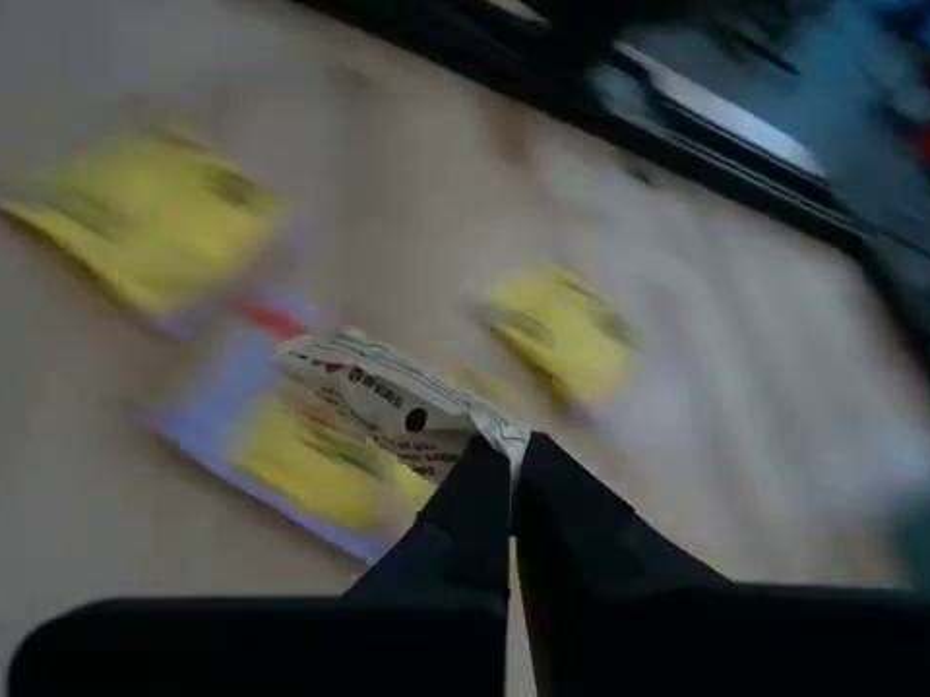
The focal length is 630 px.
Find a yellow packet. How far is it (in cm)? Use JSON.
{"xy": [146, 206], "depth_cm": 22.1}
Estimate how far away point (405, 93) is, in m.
0.364
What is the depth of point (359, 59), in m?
0.359
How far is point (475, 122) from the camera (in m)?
0.384
